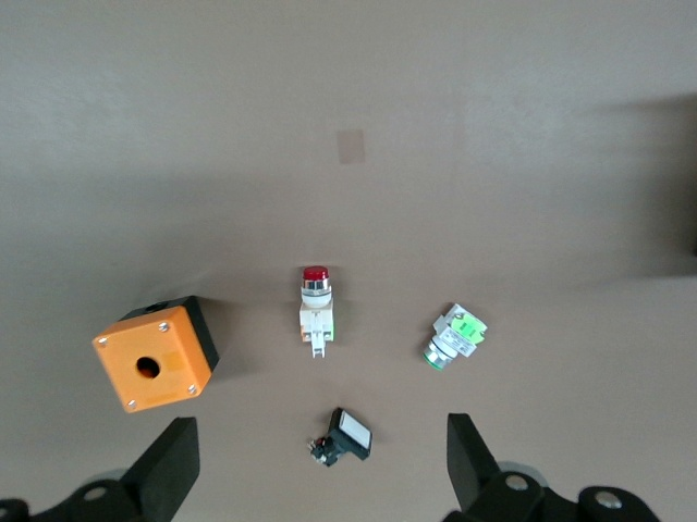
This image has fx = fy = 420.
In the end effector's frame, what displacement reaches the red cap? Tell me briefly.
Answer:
About 2.6cm to the left, 3.6cm up and 22.6cm forward.
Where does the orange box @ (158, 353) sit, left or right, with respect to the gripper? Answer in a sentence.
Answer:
It's left for the orange box.
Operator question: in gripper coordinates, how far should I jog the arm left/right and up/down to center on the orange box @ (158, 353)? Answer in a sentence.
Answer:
The in-plane displacement from the gripper axis to the orange box @ (158, 353) amounts to 15.8cm to the left and 3.2cm down.
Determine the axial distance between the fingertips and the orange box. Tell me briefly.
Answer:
Around 19.8cm forward.
